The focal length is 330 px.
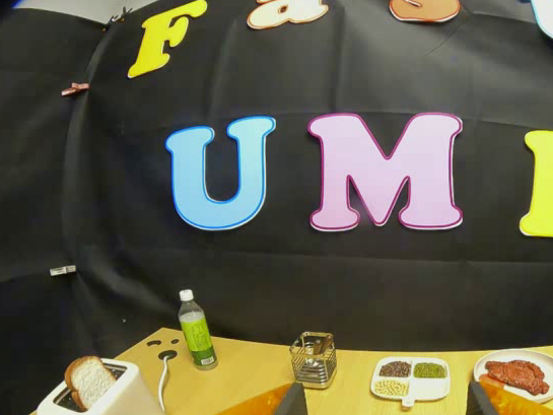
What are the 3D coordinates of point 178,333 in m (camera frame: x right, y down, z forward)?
(-0.339, 0.422, 0.958)

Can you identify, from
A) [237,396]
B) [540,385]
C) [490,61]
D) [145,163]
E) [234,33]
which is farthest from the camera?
[145,163]

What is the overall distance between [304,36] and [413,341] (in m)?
0.98

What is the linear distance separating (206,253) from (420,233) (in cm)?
57.2

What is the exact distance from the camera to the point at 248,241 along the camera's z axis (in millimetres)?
866

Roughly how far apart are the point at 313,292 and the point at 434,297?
0.31 meters

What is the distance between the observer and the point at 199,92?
90.7 centimetres

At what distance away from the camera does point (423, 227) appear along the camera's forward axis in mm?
712

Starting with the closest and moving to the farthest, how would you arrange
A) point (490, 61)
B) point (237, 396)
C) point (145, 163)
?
point (237, 396), point (490, 61), point (145, 163)

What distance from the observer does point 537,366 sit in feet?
1.39

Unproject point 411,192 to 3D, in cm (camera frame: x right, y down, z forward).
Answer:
(30.4, -4.5, 71.7)

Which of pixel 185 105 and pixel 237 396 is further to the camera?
pixel 185 105

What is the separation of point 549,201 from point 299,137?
0.65 m

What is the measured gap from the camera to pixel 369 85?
0.75 meters

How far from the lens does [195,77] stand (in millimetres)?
913

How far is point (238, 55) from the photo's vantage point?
86.7cm

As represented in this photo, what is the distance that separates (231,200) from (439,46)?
700mm

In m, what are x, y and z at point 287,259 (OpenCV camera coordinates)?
(0.026, 0.147, 0.830)

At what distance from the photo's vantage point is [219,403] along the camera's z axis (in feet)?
1.83

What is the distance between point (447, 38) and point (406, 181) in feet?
1.54

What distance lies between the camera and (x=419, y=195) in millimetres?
710

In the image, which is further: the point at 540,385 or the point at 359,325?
the point at 359,325

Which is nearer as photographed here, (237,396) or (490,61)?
(237,396)
